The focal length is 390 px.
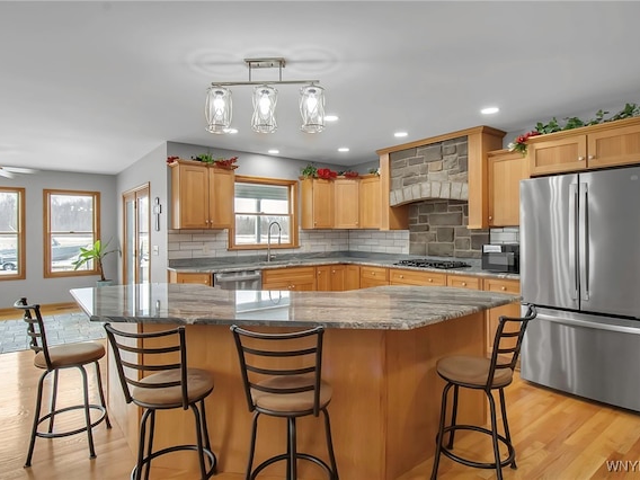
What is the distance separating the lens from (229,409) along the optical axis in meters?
2.20

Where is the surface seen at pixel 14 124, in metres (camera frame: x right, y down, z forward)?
(-3.30, -1.24, 4.15)

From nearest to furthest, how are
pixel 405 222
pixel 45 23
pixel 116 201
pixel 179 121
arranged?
pixel 45 23 < pixel 179 121 < pixel 405 222 < pixel 116 201

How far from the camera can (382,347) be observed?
2.06 meters

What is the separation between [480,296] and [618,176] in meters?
1.61

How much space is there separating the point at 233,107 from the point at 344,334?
98.7 inches

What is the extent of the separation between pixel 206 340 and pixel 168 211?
306 centimetres

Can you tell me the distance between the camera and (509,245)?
4378 millimetres

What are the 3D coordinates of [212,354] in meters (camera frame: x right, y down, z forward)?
(-0.61, 0.65, 2.20)

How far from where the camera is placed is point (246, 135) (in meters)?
4.72

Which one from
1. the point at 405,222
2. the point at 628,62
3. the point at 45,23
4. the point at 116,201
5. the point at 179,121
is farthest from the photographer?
the point at 116,201

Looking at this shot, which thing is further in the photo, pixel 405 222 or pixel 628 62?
pixel 405 222

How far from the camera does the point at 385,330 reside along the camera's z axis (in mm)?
2063

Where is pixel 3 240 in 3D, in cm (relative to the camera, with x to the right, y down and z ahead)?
(-552, 1, 673)

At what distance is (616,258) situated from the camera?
3.05 m

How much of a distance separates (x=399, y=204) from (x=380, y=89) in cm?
248

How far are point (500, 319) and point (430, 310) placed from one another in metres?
0.34

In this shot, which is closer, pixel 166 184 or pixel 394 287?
pixel 394 287

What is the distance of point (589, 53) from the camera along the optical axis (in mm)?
2606

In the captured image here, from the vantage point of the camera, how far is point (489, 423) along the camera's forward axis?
2.79 meters

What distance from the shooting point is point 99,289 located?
9.67 ft

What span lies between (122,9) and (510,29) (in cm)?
217

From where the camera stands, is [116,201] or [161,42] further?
[116,201]
